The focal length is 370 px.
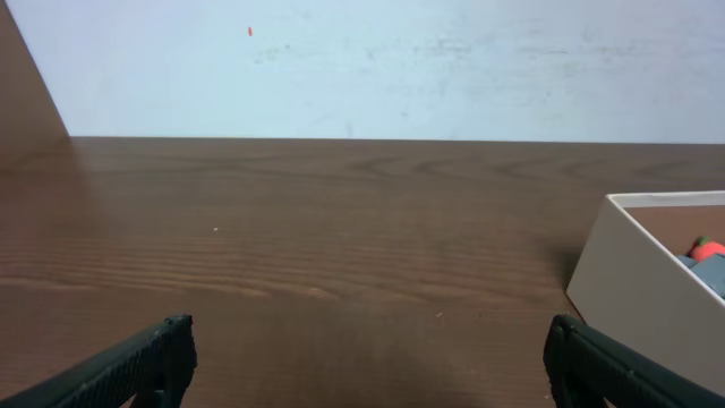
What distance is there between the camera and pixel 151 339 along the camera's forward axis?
7.8cm

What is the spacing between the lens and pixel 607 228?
0.263 m

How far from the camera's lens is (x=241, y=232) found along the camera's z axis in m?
0.397

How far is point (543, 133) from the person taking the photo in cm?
58.3

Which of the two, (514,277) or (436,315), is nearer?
(436,315)

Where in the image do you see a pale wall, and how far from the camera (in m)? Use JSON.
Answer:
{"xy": [374, 62], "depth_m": 0.535}

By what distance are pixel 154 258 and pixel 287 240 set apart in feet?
0.427

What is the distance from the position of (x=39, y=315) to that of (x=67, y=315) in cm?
2.3

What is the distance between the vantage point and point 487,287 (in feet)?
1.083

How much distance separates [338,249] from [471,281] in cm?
13.2

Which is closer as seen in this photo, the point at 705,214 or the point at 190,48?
the point at 705,214

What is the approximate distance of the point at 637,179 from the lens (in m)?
0.490

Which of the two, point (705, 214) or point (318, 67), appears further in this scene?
point (318, 67)

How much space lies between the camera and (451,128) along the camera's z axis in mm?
585

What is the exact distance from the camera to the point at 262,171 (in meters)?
0.516

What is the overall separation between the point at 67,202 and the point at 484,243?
0.501m

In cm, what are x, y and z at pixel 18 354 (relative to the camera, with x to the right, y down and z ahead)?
(-26.0, 11.2, 27.3)

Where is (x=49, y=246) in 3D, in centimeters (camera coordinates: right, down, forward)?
(-33.0, 4.3, 38.0)
